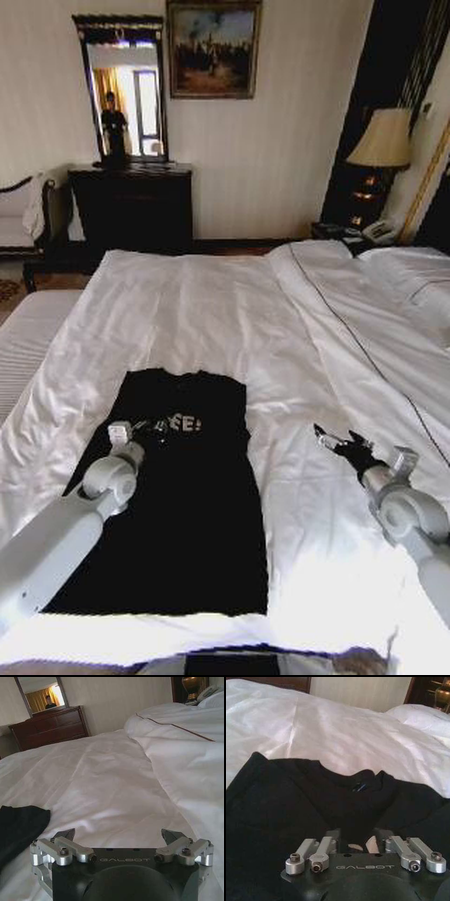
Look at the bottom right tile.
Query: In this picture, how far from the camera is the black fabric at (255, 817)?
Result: Maybe 27.1 centimetres.
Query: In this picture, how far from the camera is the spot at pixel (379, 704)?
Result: Maybe 332.3 centimetres.
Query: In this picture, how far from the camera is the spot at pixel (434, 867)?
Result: Maybe 12.6 centimetres.
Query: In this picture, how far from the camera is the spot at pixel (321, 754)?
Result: Maybe 50.3 centimetres.
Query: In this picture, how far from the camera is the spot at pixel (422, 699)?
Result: Maybe 324.0 centimetres.
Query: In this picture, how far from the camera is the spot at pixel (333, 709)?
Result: Maybe 99.6 centimetres.
